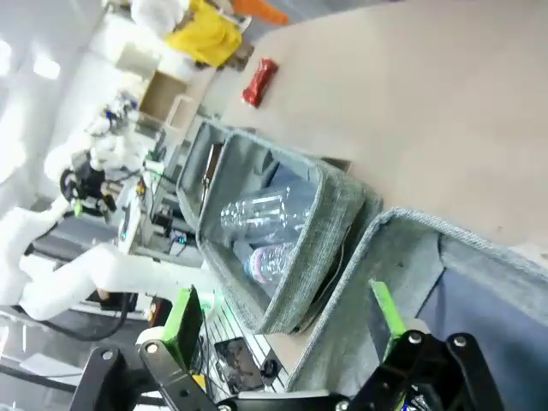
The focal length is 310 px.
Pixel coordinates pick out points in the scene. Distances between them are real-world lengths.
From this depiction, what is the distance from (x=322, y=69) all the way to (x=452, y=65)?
0.292 meters

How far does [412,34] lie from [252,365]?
26.50 inches

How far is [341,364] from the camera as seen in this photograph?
0.299 metres

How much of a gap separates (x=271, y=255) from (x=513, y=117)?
1.113ft

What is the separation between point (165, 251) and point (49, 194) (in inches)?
154.25

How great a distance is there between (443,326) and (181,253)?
244.1 cm

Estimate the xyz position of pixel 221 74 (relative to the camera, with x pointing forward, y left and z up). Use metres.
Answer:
(2.291, 0.425, 1.097)

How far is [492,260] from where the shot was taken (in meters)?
0.218

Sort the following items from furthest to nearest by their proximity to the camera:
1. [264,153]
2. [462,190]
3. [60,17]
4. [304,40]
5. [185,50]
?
[60,17], [185,50], [304,40], [264,153], [462,190]

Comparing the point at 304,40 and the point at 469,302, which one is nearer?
the point at 469,302

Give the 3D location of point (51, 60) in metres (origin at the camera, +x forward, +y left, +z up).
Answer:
(3.230, 3.167, 2.151)

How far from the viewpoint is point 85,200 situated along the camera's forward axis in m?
0.707

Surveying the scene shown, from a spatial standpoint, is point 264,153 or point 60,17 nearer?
point 264,153

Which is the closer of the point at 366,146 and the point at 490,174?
the point at 490,174

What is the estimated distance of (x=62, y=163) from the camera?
73.9 centimetres

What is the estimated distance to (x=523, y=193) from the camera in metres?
0.218

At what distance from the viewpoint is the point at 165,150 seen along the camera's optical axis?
7.758 ft

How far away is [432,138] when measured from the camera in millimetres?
321

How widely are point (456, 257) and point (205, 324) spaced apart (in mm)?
792

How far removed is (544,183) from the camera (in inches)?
7.93

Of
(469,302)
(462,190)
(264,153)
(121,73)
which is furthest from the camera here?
(121,73)

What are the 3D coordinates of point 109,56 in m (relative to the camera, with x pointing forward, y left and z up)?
(4.486, 2.928, 2.739)

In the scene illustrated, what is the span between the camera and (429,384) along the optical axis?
0.088 meters
